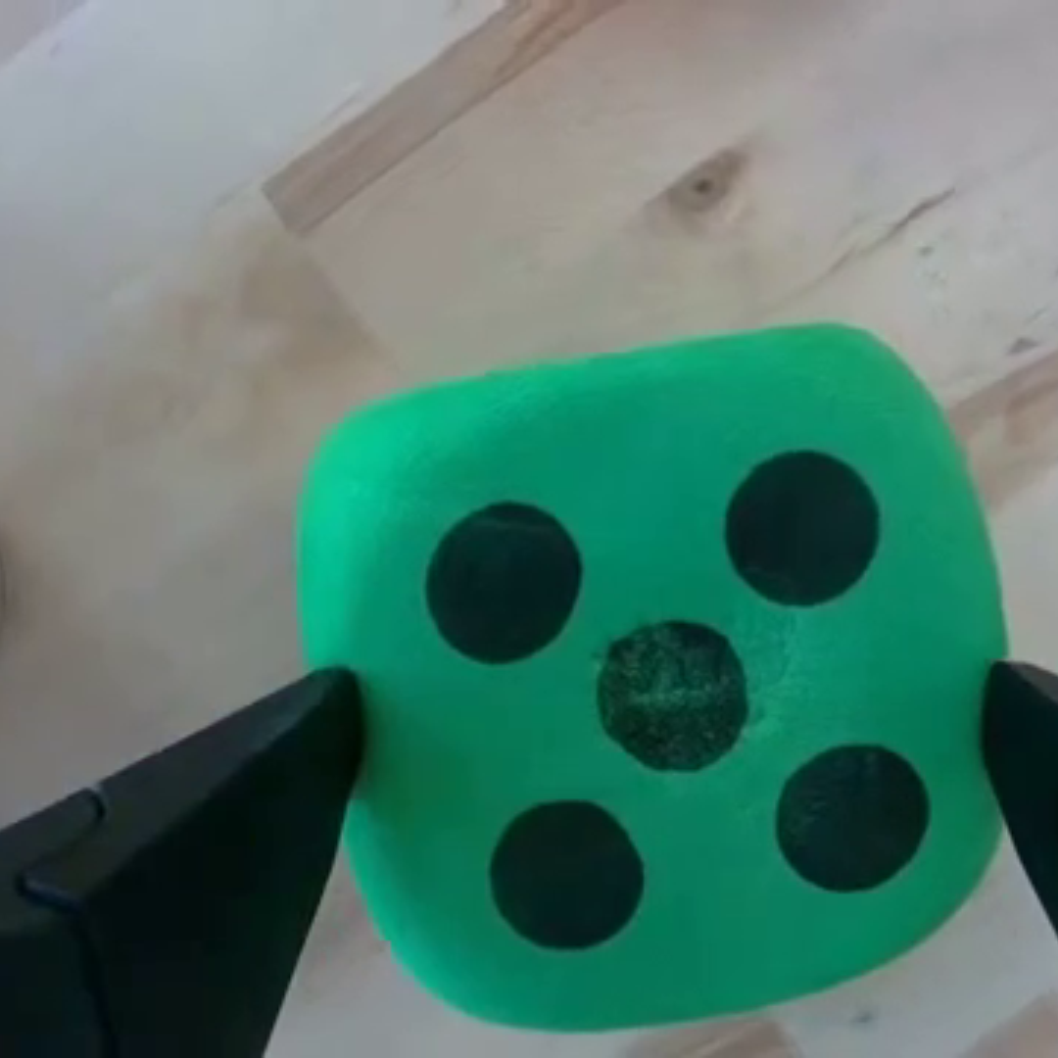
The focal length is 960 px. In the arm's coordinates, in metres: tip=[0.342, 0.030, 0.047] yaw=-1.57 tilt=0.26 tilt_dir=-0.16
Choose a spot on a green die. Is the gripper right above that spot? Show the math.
Green die: at (653, 677)
Going straight down, the gripper lands at: (675, 703)
Gap right in the image ~ -0.003 m
Gap up in the image ~ 0.004 m
Image right, in the arm's axes = (cos(yaw), sin(yaw)) = (cos(-1.57), sin(-1.57)) = (0.001, -1.000)
Image up, in the arm's axes = (-sin(yaw), cos(yaw)) = (1.000, 0.001)
Move = gap right * image right + gap up * image up = -0.003 * (0.001, -1.000) + 0.004 * (1.000, 0.001) = (0.004, 0.003) m
Goal = tip + move = (0.342, 0.030) + (0.004, 0.003) = (0.346, 0.033) m
Length of the move = sqrt(0.004**2 + 0.003**2) = 0.005 m
Lined up (within 0.02 m)? 0.005 < 0.02, so yes
